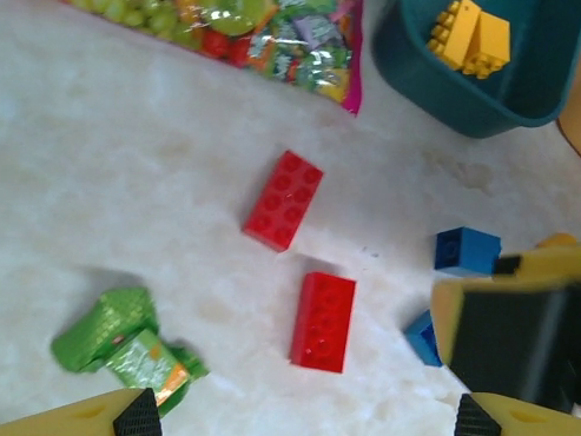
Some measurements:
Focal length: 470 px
Query: If the image were flipped so that up becomes down, which side of the yellow-orange lego at (451, 33) would the longer red lego at (274, 222) be on, left or right?
A) right
B) left
Result: B)
Query: For someone opposite the camera, to bring the yellow-orange lego at (451, 33) closer to the longer red lego at (274, 222), should I say move it to your left or right?
A) right
B) left
Result: A)
